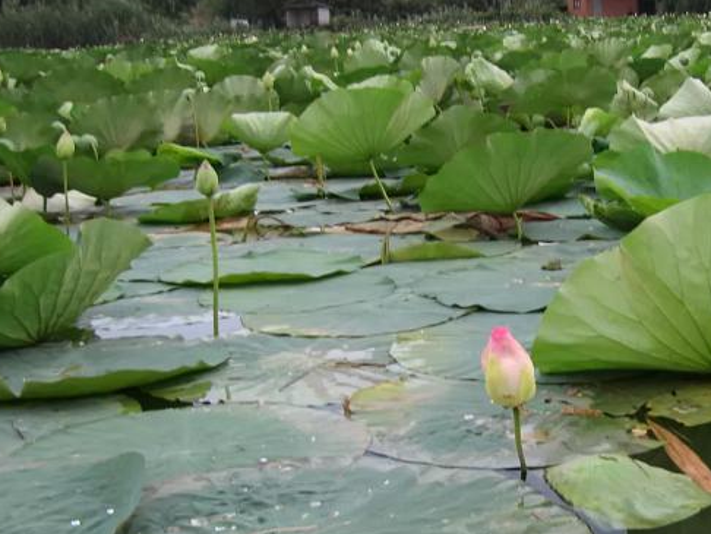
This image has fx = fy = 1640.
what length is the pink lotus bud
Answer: 0.08 m
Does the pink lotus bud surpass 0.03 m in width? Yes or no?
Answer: yes
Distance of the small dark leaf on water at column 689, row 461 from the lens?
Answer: 1.76 m
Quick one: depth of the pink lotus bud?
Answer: 1.65 m
